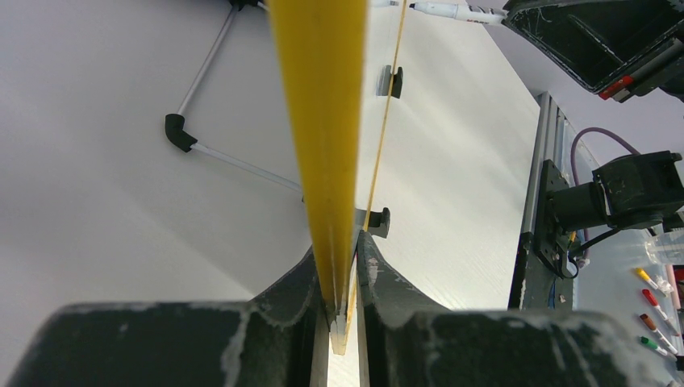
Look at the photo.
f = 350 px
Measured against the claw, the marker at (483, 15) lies right.
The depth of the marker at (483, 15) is 0.233 metres.
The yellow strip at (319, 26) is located 0.115 metres from the end effector's fingertips.
